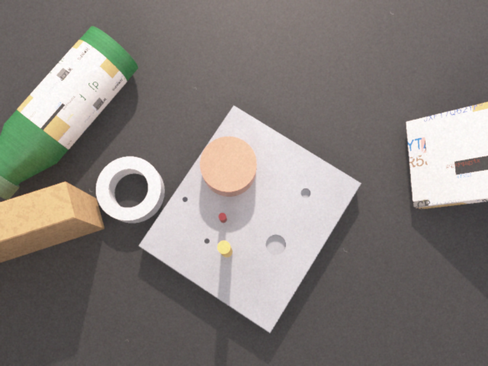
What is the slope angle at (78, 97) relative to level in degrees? 37
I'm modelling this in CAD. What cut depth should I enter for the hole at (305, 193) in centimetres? 0.4
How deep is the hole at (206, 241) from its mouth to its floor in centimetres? 0.5
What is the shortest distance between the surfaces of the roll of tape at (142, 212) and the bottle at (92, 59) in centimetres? 3.3
